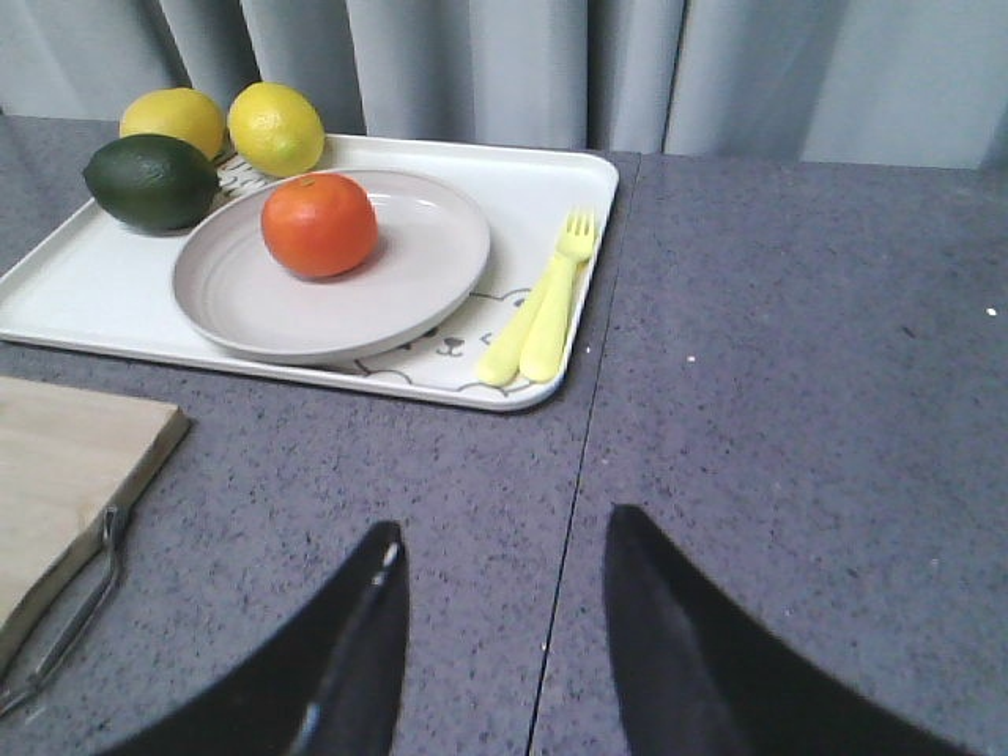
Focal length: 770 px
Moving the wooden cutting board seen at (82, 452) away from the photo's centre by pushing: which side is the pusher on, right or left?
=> Right.
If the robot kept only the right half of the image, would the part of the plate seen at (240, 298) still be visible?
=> No.
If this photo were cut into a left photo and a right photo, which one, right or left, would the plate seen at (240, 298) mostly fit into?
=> Left.
